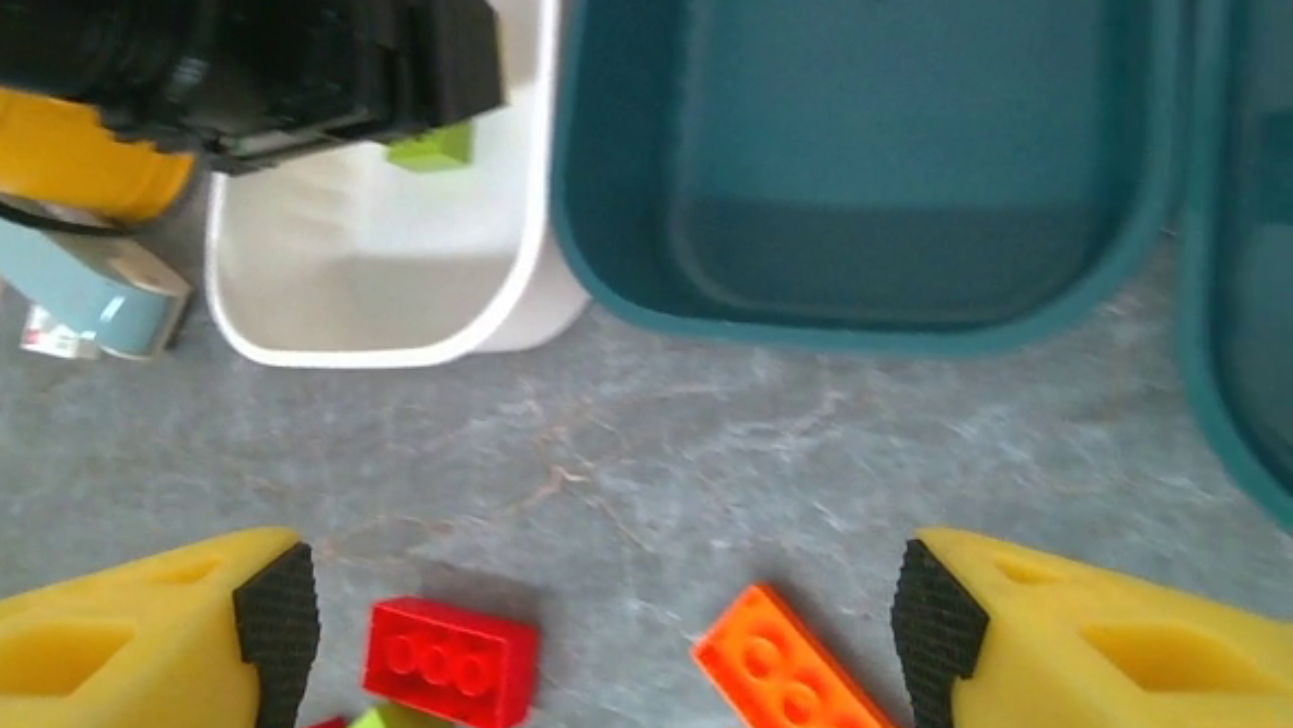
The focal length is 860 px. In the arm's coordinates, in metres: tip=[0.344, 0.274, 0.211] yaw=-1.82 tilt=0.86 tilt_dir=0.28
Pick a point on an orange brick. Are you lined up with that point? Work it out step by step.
Orange brick: pixel (801, 691)
Spot straight below the gripper: (932, 505)
Error right in the picture ≈ -0.041 m
Error up in the picture ≈ -0.054 m
Picture right, in the arm's axes = (cos(yaw), sin(yaw)) = (cos(-1.82), sin(-1.82)) = (-0.247, -0.969)
Picture up, in the arm's axes = (-sin(yaw), cos(yaw)) = (0.969, -0.247)
Move = error right × picture right + error up × picture up = -0.041 × (-0.247, -0.969) + (-0.054) × (0.969, -0.247) = (-0.042, 0.053) m
New position = tip + move = (0.344, 0.274) + (-0.042, 0.053) = (0.302, 0.327) m
Distance to move = √((-0.042)² + 0.053²) = 0.068 m
Lined up (within 0.02 m)? 0.068 ≥ 0.02, so no
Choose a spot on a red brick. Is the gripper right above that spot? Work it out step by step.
Red brick: pixel (452, 663)
Spot straight below the gripper: (932, 505)
Error right in the picture ≈ -0.163 m
Error up in the picture ≈ -0.056 m
Picture right, in the arm's axes = (cos(yaw), sin(yaw)) = (cos(-1.82), sin(-1.82)) = (-0.247, -0.969)
Picture up, in the arm's axes = (-sin(yaw), cos(yaw)) = (0.969, -0.247)
Move = error right × picture right + error up × picture up = -0.163 × (-0.247, -0.969) + (-0.056) × (0.969, -0.247) = (-0.014, 0.172) m
New position = tip + move = (0.344, 0.274) + (-0.014, 0.172) = (0.330, 0.446) m
Distance to move = √((-0.014)² + 0.172²) = 0.173 m
Lined up (within 0.02 m)? 0.173 ≥ 0.02, so no
